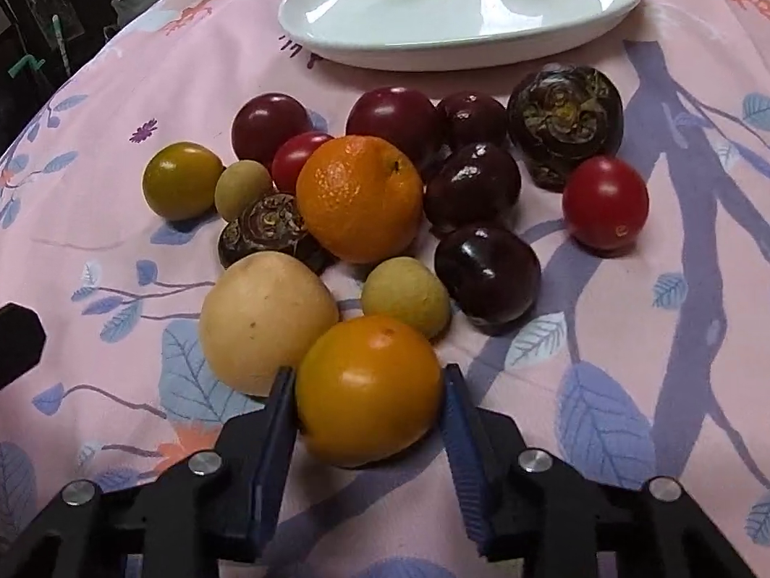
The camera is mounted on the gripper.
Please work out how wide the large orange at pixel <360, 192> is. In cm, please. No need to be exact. 4 cm.
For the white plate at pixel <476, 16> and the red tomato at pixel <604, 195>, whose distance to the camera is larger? The white plate.
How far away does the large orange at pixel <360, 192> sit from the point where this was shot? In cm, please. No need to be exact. 14 cm.
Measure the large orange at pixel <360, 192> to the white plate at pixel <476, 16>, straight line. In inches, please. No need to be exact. 8 in.
